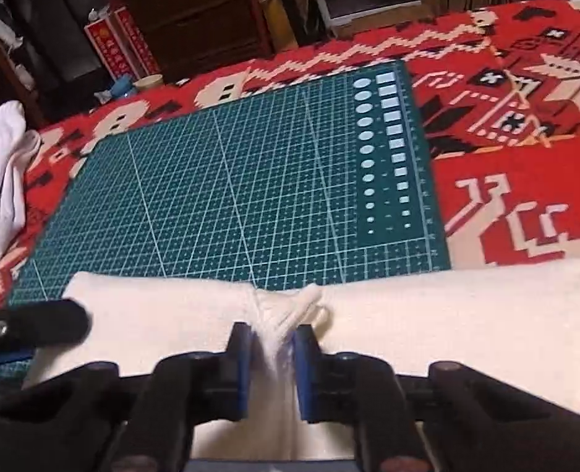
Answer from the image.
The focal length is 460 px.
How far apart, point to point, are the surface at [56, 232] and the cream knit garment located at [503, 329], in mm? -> 322 millimeters
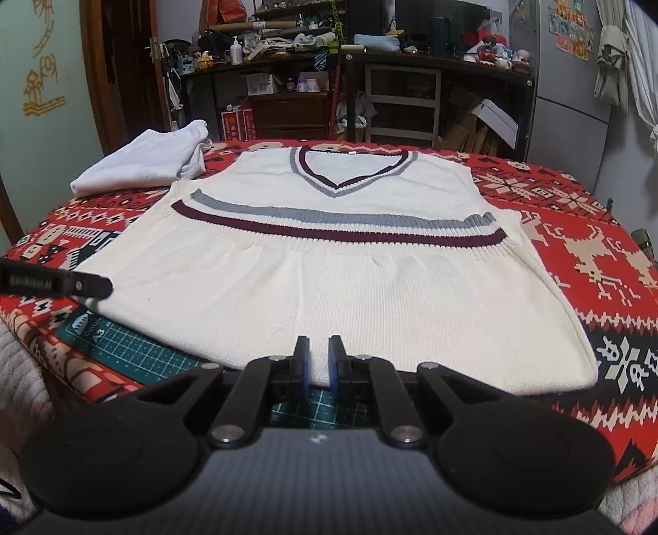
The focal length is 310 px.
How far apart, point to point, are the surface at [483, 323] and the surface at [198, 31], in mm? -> 2541 millimeters
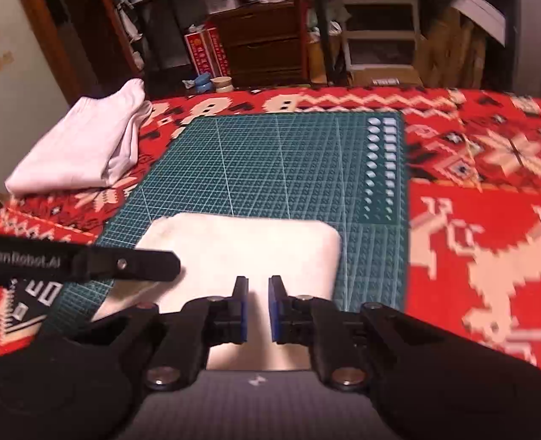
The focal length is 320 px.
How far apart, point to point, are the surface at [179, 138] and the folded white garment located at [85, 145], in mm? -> 154 millimeters
